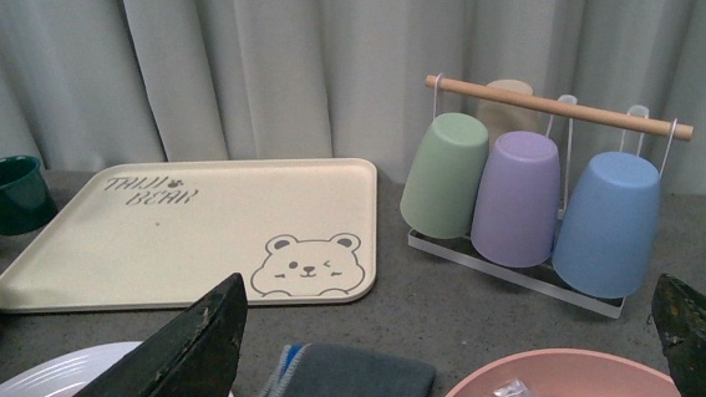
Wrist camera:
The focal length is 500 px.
how far ahead along the gripper direction is the plate located at (50, 383)
Answer in inches.
Answer:
~6.6 inches
Is the plate located at (50, 383) left or right of the robot hand?
Answer:
Left
